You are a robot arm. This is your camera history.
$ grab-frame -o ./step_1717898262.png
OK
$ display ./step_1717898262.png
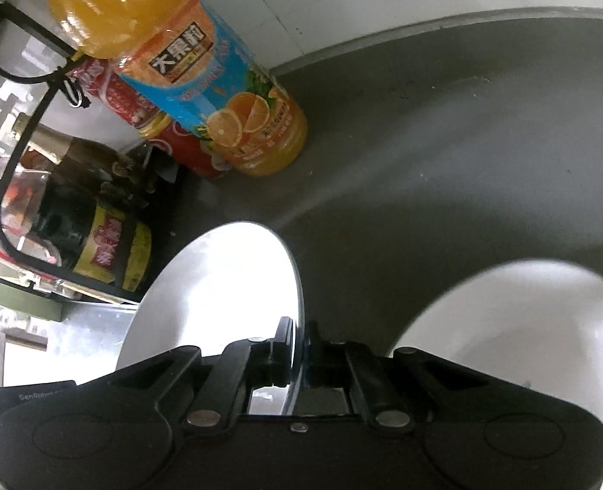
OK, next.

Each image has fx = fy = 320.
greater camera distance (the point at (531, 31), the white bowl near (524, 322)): point at (531, 31)
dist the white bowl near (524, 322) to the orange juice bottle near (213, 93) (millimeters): 259
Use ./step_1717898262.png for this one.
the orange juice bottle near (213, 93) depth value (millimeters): 216
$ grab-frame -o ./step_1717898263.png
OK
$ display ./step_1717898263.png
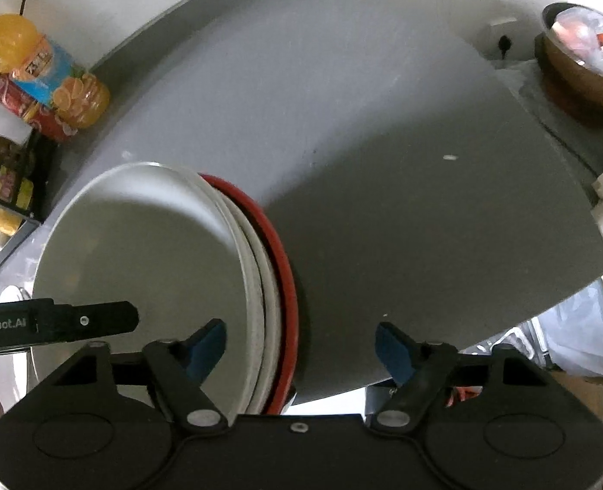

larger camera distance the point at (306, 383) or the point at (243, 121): point at (243, 121)
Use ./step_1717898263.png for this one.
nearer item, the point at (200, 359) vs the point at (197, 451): point at (197, 451)
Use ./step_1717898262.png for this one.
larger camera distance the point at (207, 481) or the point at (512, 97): point at (512, 97)
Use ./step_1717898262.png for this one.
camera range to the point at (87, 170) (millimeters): 262
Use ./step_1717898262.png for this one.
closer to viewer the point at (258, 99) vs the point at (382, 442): point at (382, 442)
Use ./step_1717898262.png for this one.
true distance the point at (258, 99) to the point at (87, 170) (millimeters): 184
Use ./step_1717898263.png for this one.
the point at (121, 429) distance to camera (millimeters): 47
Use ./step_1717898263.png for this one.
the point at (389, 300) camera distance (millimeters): 187
